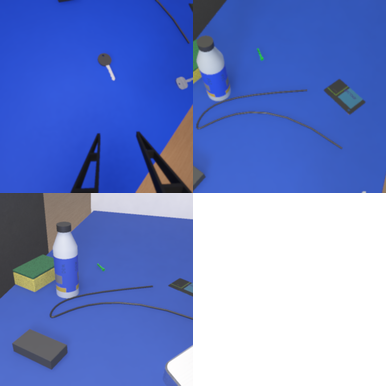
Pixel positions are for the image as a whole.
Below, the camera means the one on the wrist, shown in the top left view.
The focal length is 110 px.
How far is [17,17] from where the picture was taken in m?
0.201

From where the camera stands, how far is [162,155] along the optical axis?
95.8 cm

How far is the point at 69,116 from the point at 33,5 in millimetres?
212

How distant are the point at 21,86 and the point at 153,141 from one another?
22.9 centimetres

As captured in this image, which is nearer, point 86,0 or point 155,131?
point 155,131

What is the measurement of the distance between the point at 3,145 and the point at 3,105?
0.173ft

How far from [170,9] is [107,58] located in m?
0.253

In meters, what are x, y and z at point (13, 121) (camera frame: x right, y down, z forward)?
(-0.111, 0.034, 0.161)

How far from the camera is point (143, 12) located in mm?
254

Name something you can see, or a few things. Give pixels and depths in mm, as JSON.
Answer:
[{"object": "key", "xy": [106, 63], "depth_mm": 201}]

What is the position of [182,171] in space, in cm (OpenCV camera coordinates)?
(81.6, 70.4, 94.9)

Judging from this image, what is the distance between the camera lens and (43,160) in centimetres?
15.4

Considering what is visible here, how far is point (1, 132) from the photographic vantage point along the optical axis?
0.156 metres

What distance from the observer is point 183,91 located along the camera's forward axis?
216mm

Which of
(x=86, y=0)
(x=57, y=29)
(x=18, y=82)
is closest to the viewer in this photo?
(x=18, y=82)

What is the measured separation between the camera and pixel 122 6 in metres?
0.248

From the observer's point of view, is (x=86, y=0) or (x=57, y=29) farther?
(x=86, y=0)

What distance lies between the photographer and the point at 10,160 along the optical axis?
150mm
